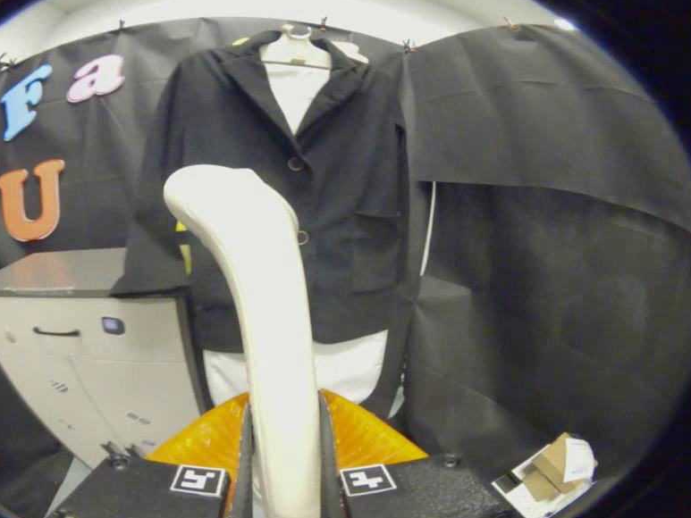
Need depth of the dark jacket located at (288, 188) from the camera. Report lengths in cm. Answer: approx. 37.4 centimeters
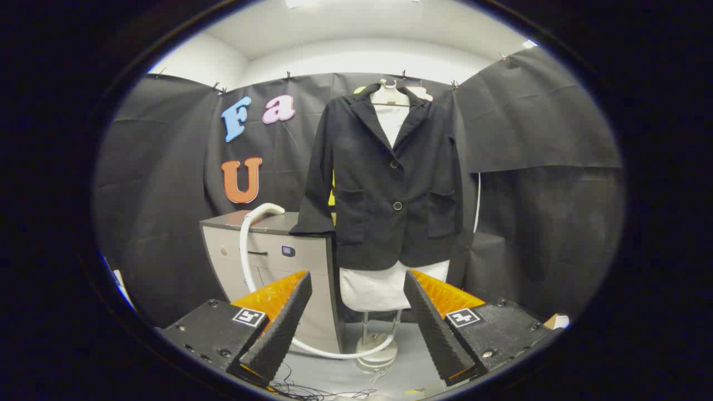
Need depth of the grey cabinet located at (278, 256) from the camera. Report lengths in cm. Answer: approx. 53.4 centimeters
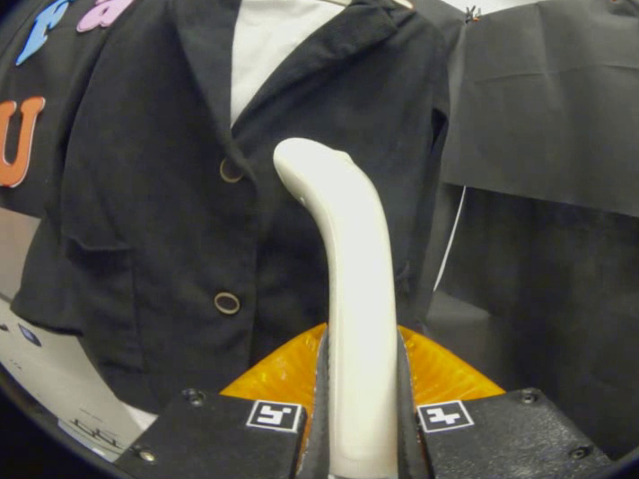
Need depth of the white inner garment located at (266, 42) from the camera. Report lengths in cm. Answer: approx. 16.7 centimeters
